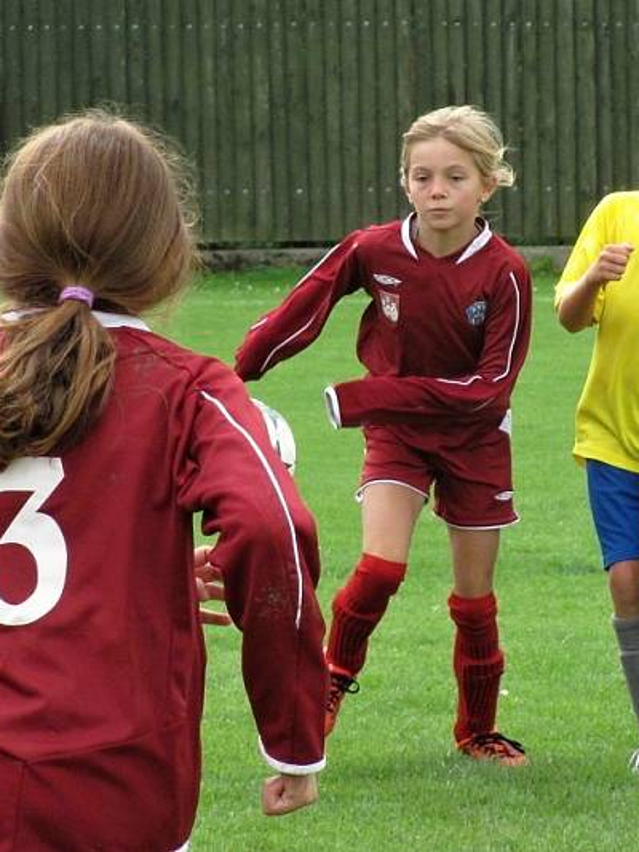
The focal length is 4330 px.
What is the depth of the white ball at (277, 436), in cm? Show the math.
Edges: (260, 400), (291, 474)
Actual size ≈ 11.6 cm
Apparent size = √((291 − 260)² + (474 − 400)²) = 80 px
Distance from the camera = focal length × actual size / apparent size = 4330 × 11.6 / 80 = 627.9 cm
